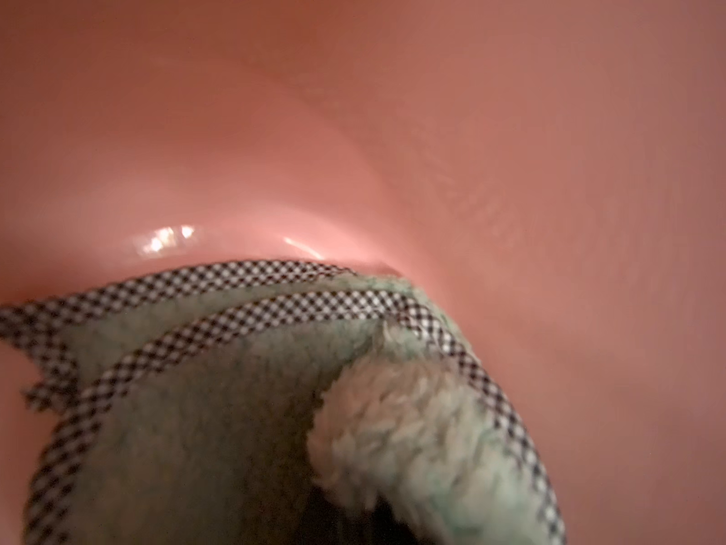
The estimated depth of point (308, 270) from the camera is 3.4 inches.
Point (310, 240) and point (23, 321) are 2.7 inches apart.
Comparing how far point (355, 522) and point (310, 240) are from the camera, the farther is point (310, 240).
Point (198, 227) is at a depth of 3.1 inches.
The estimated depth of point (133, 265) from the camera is 3.0 inches.
